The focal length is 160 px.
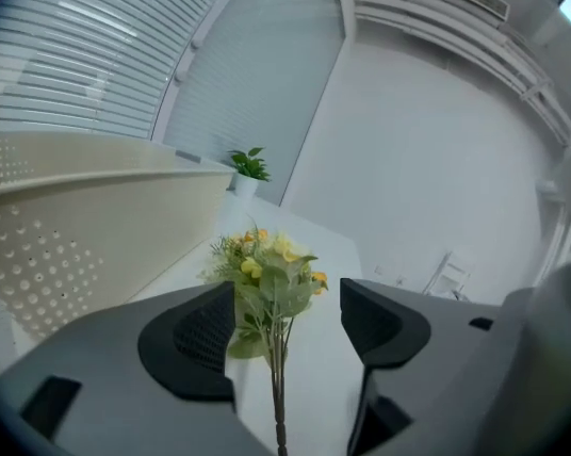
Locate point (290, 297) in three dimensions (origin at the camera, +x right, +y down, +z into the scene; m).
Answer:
(0.004, 0.058, 0.130)

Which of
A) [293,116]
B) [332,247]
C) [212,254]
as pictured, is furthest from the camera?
[293,116]

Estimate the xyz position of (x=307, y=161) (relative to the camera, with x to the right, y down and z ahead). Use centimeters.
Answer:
(18.6, -56.7, 128.2)

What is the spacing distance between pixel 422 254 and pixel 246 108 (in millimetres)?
1848

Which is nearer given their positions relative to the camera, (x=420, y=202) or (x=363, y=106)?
(x=363, y=106)

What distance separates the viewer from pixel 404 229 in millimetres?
1278

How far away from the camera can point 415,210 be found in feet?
3.955

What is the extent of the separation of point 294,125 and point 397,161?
0.945m

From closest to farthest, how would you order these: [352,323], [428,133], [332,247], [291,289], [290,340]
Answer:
[352,323] < [291,289] < [290,340] < [332,247] < [428,133]

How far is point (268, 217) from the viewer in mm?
554

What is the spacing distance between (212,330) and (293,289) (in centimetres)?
7.3

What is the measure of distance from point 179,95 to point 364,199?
4.591 feet

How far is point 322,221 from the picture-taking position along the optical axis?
1419 mm

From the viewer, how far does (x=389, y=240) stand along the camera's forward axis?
1.338 metres

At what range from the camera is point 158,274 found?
0.175m

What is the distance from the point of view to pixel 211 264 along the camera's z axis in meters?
0.248

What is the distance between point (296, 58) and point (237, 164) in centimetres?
68.7

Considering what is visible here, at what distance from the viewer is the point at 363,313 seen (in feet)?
0.210

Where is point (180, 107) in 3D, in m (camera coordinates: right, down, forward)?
(-0.308, -0.337, 0.336)

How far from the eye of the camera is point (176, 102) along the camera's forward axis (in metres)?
0.317

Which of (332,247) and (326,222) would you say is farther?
(326,222)

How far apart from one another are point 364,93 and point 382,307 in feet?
5.498

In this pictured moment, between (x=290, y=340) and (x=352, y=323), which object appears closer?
(x=352, y=323)
